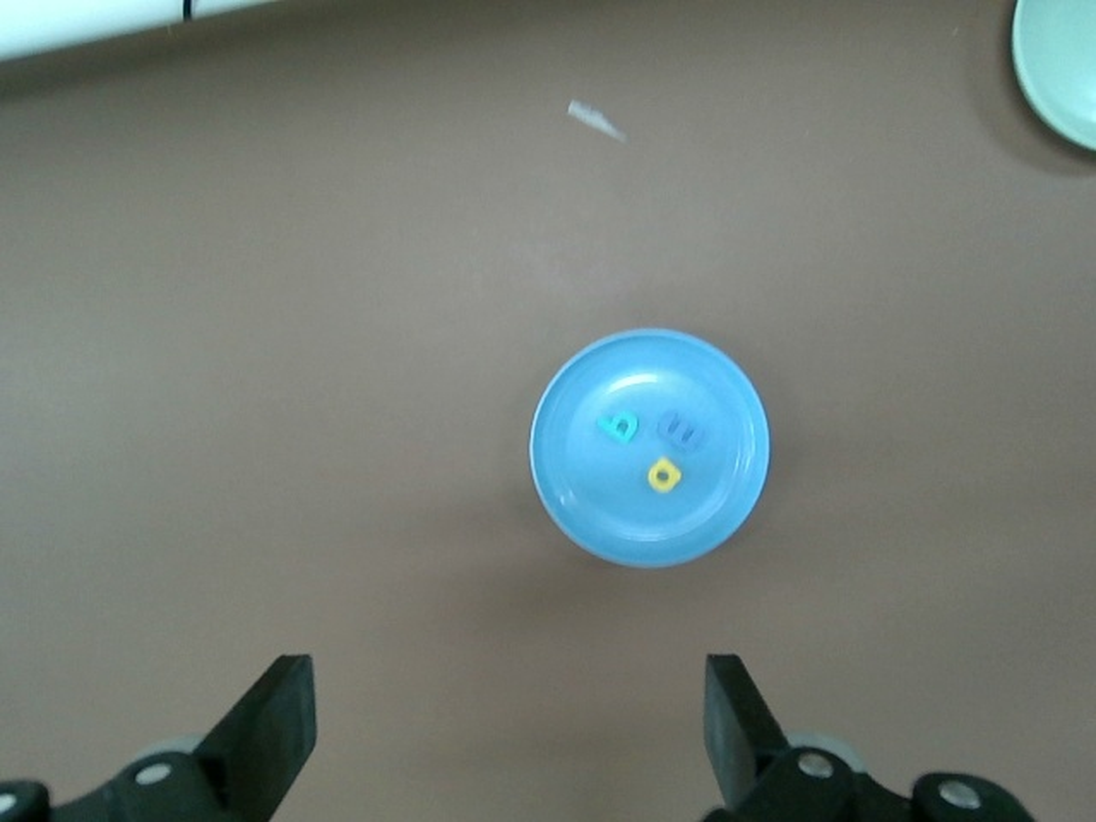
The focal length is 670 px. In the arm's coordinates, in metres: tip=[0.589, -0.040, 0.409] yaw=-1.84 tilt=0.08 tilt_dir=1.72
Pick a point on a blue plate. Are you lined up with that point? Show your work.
Blue plate: at (648, 440)
Going straight down, the gripper lands at: (577, 432)
Offset right in the image ≈ 0.060 m
Offset up in the image ≈ -0.008 m
Image right, in the arm's axes = (cos(yaw), sin(yaw)) = (cos(-1.84), sin(-1.84)) = (-0.266, -0.964)
Image up, in the arm's axes = (-sin(yaw), cos(yaw)) = (0.964, -0.266)
Move = offset right * image right + offset up * image up = 0.060 * (-0.266, -0.964) + (-0.008) * (0.964, -0.266) = (-0.024, -0.056) m
New position = tip + move = (0.589, -0.040) + (-0.024, -0.056) = (0.565, -0.096) m
Length of the move = sqrt((-0.024)^2 + (-0.056)^2) = 0.061 m
Lined up (within 0.02 m)? 0.061 >= 0.02, so no
